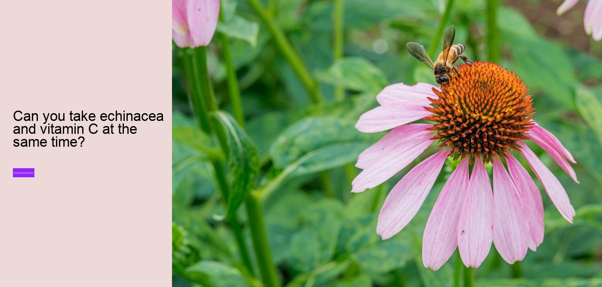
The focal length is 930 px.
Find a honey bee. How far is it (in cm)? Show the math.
Pixel: (443, 57)
Opposite edges: (407, 50), (472, 62)
Span in pixels = √((472 − 407)² + (62 − 50)²) = 66 px
True span ≈ 2.0 cm
Depth = focal length × true span / span in pixels = 930 × 2.0 / 66 = 28.2 cm
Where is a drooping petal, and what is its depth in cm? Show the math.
Pixel: (445, 220)
Opposite edges: (430, 268), (464, 158)
Span in pixels = √((464 − 430)² + (268 − 158)²) = 115 px
True span ≈ 3.3 cm
Depth = focal length × true span / span in pixels = 930 × 3.3 / 115 = 26.7 cm
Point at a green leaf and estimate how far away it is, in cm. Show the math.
Pixel: (239, 160)
Opposite edges: (230, 115), (235, 211)
Span in pixels = √((235 − 230)² + (211 − 115)²) = 96 px
True span ≈ 3.4 cm
Depth = focal length × true span / span in pixels = 930 × 3.4 / 96 = 32.9 cm
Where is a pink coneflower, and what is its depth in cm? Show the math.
Pixel: (475, 140)
Opposite edges: (381, 93), (542, 232)
Span in pixels = √((542 − 381)² + (232 − 93)²) = 213 px
True span ≈ 6.4 cm
Depth = focal length × true span / span in pixels = 930 × 6.4 / 213 = 27.9 cm
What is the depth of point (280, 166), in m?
0.36
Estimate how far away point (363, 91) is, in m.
0.41
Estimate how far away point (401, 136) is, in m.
0.29
